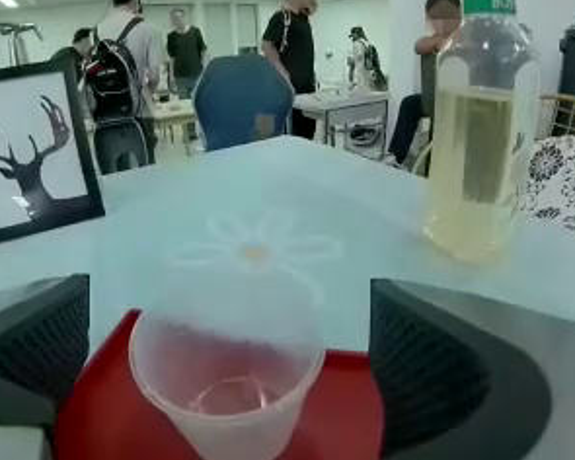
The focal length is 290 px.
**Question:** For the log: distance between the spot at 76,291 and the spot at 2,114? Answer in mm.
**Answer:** 318 mm

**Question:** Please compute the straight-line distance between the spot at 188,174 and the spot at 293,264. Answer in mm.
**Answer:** 245 mm

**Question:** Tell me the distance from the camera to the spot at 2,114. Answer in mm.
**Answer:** 214 mm

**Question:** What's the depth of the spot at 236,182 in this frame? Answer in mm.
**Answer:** 392 mm

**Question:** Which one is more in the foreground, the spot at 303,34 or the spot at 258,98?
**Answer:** the spot at 258,98

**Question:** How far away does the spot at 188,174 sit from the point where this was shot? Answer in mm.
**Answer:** 415 mm

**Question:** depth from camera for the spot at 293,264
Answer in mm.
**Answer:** 255 mm

